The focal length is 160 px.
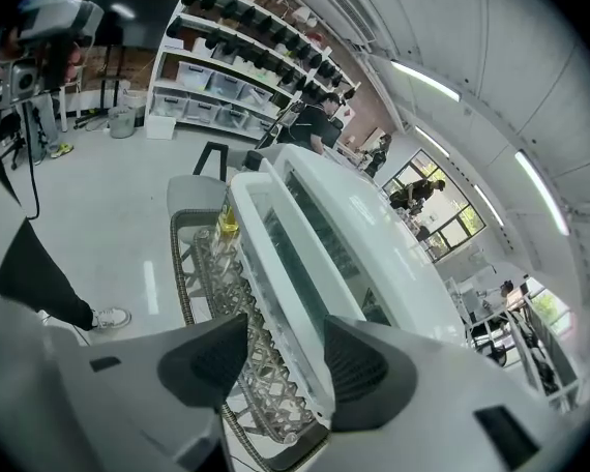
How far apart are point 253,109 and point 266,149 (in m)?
2.055

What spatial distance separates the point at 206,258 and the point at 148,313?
0.723 m

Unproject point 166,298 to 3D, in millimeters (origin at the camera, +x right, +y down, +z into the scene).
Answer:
(-722, 350, 679)

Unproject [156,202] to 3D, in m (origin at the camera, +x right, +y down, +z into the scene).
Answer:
(-1.094, -0.279, 0.973)

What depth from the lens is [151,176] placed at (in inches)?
42.17

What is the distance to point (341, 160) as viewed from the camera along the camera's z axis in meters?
1.414

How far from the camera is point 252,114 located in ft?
6.924

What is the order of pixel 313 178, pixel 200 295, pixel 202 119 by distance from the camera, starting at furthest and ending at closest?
pixel 202 119 → pixel 200 295 → pixel 313 178

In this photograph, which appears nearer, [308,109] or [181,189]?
[181,189]

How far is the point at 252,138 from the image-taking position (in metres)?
2.718

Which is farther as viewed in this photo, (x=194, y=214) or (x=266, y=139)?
(x=266, y=139)

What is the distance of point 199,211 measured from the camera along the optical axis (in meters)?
0.368

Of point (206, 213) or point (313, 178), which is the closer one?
point (313, 178)

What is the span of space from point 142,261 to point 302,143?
1.930 m

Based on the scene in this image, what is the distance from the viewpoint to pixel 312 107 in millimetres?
1520

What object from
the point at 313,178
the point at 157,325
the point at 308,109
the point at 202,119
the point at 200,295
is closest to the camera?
the point at 313,178

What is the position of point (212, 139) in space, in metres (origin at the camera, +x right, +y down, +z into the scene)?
(-1.240, -1.499, 2.000)

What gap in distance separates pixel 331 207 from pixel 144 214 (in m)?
1.343

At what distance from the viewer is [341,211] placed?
0.151 meters

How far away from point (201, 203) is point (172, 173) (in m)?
1.069

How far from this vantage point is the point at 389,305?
0.418 ft

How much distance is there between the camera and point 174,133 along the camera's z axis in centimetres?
162.4

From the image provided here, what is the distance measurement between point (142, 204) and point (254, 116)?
2179 millimetres
